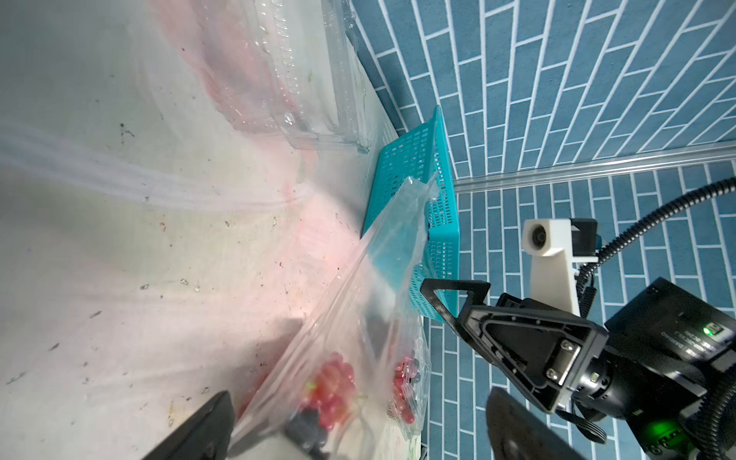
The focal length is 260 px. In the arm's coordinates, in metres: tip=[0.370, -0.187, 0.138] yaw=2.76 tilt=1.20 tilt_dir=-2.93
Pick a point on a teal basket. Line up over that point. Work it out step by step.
Teal basket: at (415, 157)
Spot straight below the gripper: (161, 347)
Offset right in the image ≈ 0.279 m
Offset up in the image ≈ 0.194 m
Image right, in the arm's axes = (cos(yaw), sin(yaw)) = (cos(2.76), sin(2.76)) = (-0.928, 0.372)
Image up, in the arm's axes = (-sin(yaw), cos(yaw)) = (-0.372, -0.928)
Move = offset right · image right + offset up · image up = 0.279 · (-0.928, 0.372) + 0.194 · (-0.372, -0.928) = (-0.331, -0.076) m
New position = tip + move = (0.370, -0.187) + (-0.331, -0.076) = (0.039, -0.263) m
Distance to move = √((-0.331)² + (-0.076)²) = 0.340 m
Lined up before moving (within 0.02 m)? 0.340 ≥ 0.02, so no
